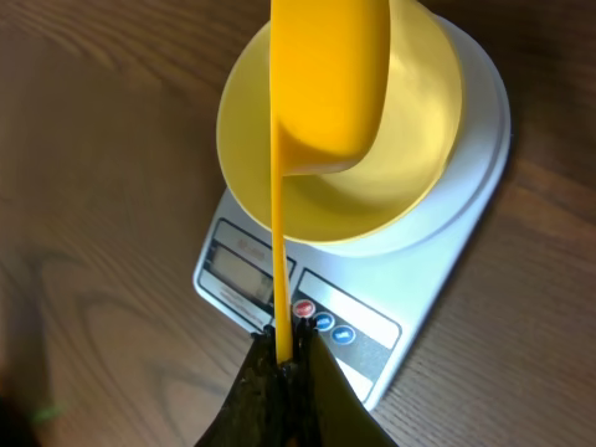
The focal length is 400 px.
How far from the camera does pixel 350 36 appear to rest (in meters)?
0.099

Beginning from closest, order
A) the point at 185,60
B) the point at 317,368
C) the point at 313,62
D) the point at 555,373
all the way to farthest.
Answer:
the point at 317,368 < the point at 313,62 < the point at 555,373 < the point at 185,60

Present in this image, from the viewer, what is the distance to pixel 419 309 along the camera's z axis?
0.718ft

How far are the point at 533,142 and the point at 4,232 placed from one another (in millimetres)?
510

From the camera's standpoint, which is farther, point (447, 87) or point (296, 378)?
point (447, 87)

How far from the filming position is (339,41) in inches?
3.90

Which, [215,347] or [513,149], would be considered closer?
[513,149]

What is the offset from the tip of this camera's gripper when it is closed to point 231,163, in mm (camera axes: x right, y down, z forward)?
(-30, -66, 114)

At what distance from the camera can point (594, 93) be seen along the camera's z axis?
212 mm

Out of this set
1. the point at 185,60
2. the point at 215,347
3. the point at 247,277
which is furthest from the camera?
the point at 185,60

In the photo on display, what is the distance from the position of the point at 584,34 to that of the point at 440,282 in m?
0.150

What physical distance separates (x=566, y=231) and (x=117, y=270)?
1.089ft

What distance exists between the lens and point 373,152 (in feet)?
0.706

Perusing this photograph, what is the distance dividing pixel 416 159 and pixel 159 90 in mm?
247

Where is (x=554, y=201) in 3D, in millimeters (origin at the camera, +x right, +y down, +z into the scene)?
(133, -11, 216)

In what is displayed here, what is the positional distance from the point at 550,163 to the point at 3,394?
53.2 cm

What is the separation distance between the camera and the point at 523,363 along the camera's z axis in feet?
0.707

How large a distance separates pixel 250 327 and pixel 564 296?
181mm

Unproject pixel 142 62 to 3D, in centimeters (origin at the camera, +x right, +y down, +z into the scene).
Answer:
(-14.3, -14.8, 36.0)

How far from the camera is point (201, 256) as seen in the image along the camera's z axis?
0.952 feet

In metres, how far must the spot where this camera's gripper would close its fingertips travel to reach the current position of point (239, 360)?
0.209

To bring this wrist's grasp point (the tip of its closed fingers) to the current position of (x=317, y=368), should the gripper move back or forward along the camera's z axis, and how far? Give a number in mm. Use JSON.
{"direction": "back", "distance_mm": 22}

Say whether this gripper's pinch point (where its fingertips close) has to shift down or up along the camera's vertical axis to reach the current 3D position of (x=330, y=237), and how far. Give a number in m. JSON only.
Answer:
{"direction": "up", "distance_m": 0.028}

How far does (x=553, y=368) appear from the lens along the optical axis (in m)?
0.210

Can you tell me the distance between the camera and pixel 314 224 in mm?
201

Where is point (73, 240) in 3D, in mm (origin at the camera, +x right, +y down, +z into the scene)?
(-220, 16, 382)

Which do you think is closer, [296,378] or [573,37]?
[296,378]
